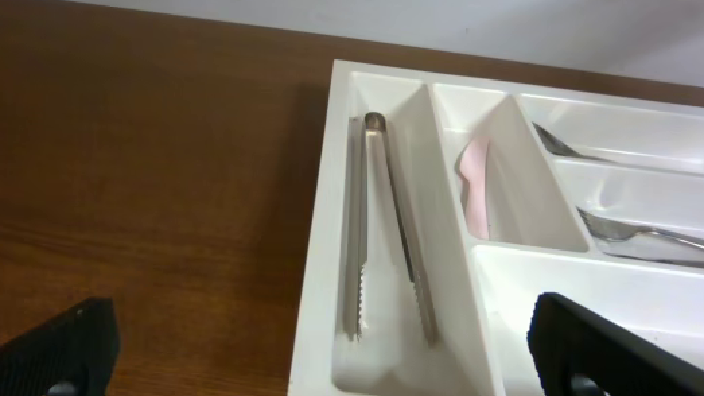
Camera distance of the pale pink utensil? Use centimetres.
about 39.3 centimeters
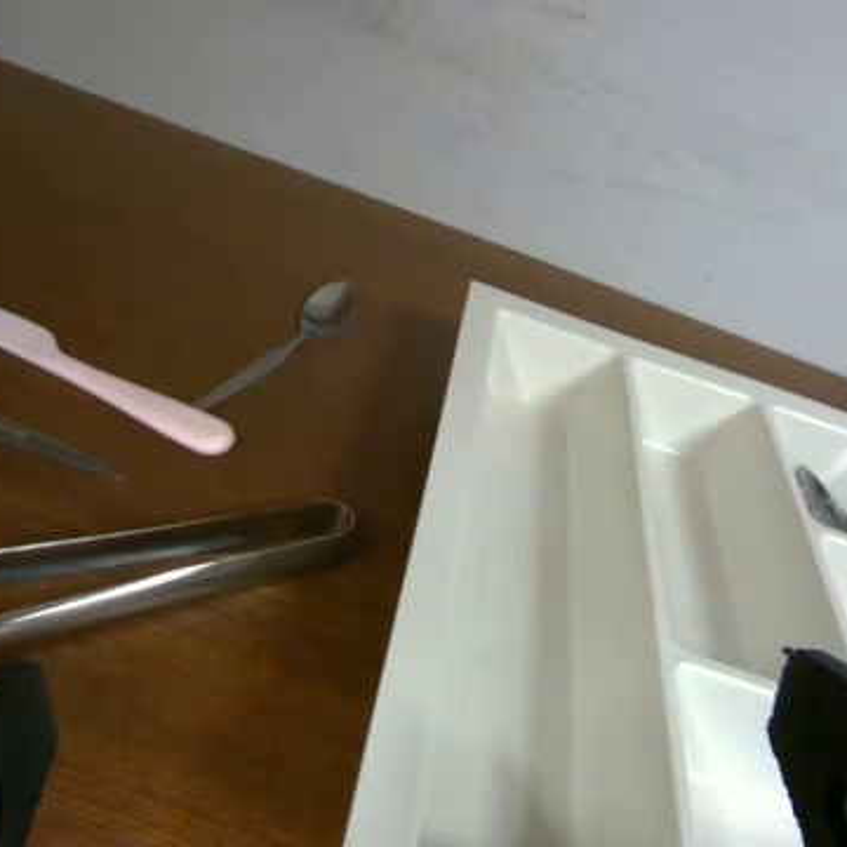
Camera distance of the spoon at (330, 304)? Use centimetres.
about 46.2 centimeters
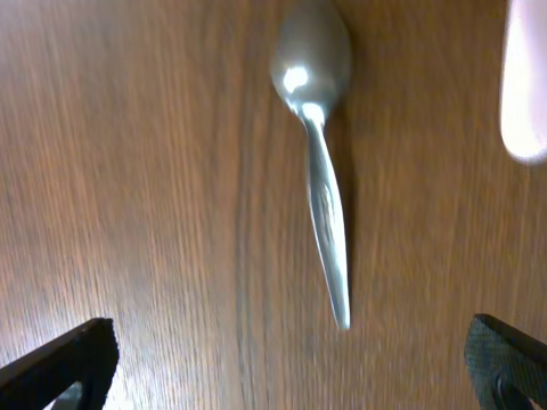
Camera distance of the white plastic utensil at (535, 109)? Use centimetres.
about 13.5 centimeters
